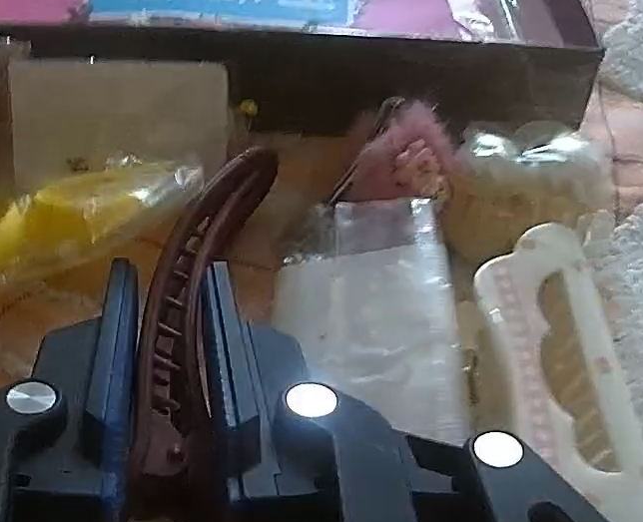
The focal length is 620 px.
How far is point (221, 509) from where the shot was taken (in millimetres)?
74

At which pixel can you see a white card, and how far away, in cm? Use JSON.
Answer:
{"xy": [120, 122], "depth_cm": 16.3}

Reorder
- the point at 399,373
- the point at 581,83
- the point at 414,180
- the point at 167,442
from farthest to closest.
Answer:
the point at 581,83 → the point at 414,180 → the point at 399,373 → the point at 167,442

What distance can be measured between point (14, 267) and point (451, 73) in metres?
0.133

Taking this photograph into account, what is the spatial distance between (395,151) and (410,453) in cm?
8.7

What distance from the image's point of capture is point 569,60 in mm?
169

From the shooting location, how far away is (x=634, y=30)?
10.11 inches

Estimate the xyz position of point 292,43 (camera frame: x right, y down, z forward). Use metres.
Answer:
(-0.007, -0.062, 0.167)

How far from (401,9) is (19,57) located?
161 mm

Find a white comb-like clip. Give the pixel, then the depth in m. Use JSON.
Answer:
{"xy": [564, 341], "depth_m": 0.119}

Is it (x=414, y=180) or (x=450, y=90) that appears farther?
(x=450, y=90)

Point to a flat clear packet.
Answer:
(374, 311)

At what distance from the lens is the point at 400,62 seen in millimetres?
171

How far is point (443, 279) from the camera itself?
0.130 metres

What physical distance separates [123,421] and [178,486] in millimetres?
21

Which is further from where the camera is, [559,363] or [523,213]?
[523,213]

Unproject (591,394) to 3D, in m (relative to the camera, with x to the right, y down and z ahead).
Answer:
(0.054, 0.028, 0.111)

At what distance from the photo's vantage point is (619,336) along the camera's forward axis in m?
0.149

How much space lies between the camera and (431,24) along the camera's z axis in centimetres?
24.2

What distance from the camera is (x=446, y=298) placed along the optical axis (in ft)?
0.414
